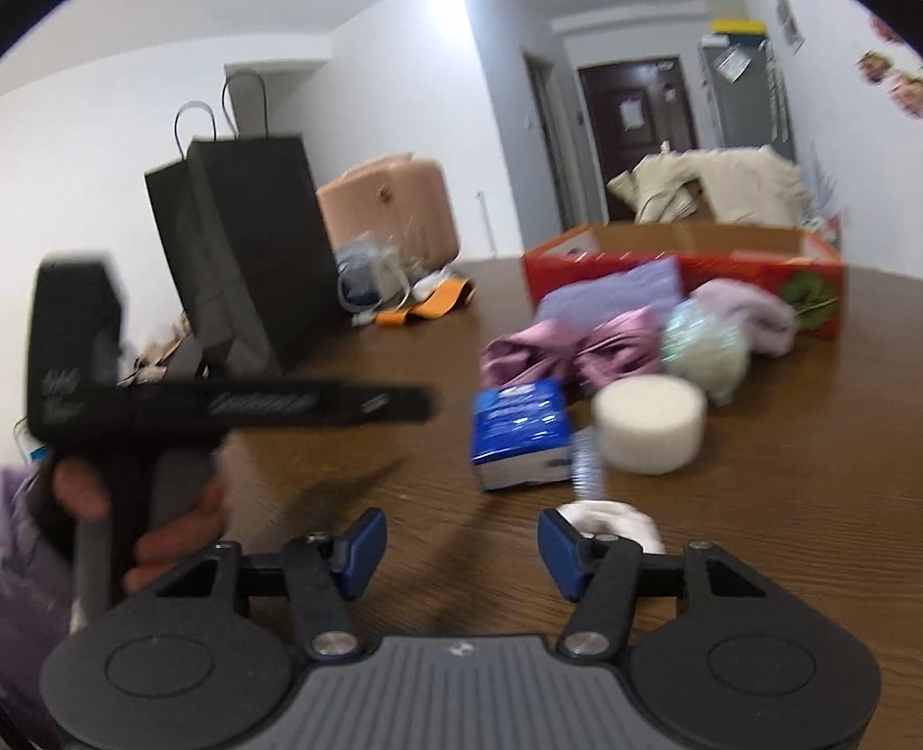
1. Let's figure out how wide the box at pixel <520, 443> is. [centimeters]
About 5.5 cm.
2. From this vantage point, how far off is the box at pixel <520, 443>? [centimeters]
About 22.6 cm.
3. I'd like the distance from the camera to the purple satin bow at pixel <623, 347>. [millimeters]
About 264 mm.
